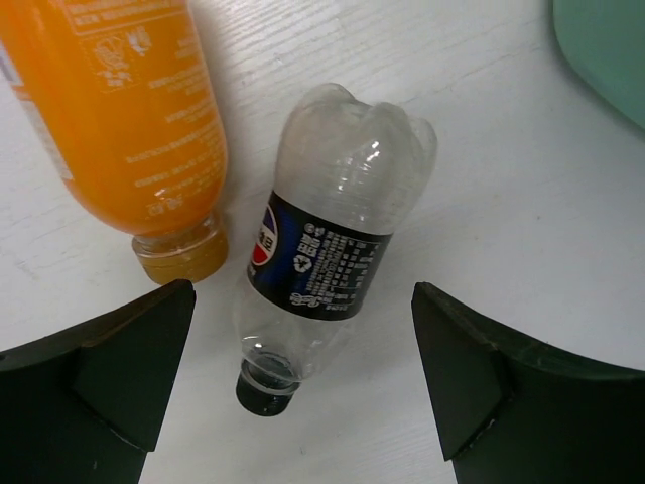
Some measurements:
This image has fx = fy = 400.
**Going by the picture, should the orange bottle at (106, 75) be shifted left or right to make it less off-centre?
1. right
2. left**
1. right

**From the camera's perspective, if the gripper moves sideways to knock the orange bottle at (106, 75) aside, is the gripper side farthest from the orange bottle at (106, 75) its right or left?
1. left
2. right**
2. right

